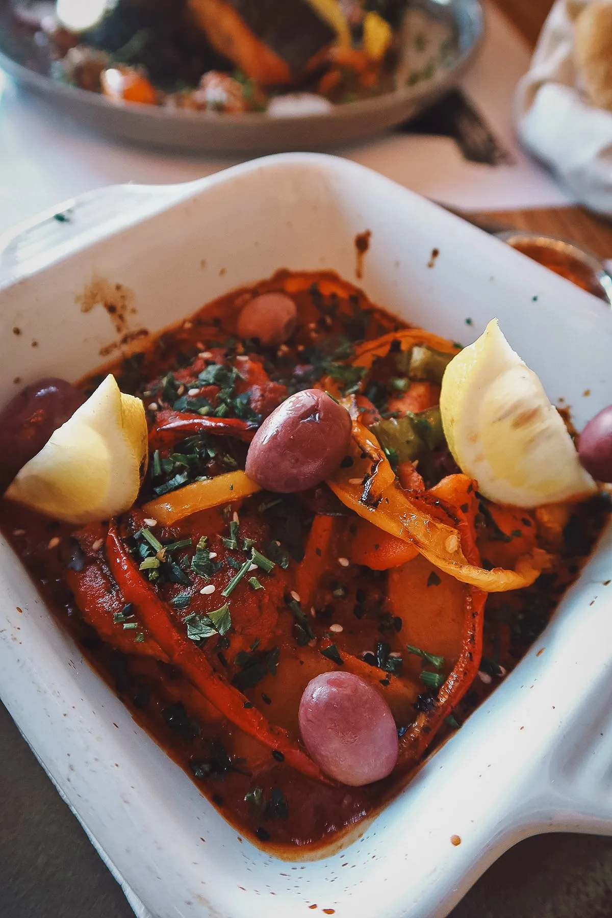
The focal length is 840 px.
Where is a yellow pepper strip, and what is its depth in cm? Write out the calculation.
Pixel: (428, 532)
Edges: (334, 475), (529, 585)
Span in the image = √((529 − 334)² + (585 − 475)²) = 224 px
Actual span ≈ 5.3 cm
Distance = focal length × actual span / span in the image = 840 × 5.3 / 224 = 19.9 cm
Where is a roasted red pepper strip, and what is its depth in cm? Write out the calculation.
Pixel: (470, 632)
Edges: (415, 764), (467, 477)
Span in the image = √((467 − 415)² + (764 − 477)²) = 292 px
Actual span ≈ 6.8 cm
Distance = focal length × actual span / span in the image = 840 × 6.8 / 292 = 19.6 cm
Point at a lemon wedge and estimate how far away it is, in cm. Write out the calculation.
Pixel: (507, 427)
Edges: (461, 352), (553, 502)
Span in the image = √((553 − 461)² + (502 − 352)²) = 176 px
Actual span ≈ 4.3 cm
Distance = focal length × actual span / span in the image = 840 × 4.3 / 176 = 20.5 cm
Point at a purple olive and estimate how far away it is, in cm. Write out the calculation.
Pixel: (348, 729)
Edges: (317, 676), (378, 780)
Span in the image = √((378 − 317)² + (780 − 676)²) = 121 px
Actual span ≈ 2.6 cm
Distance = focal length × actual span / span in the image = 840 × 2.6 / 121 = 18.0 cm
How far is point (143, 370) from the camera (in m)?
0.25
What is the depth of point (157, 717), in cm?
19.2
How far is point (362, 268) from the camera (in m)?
0.27
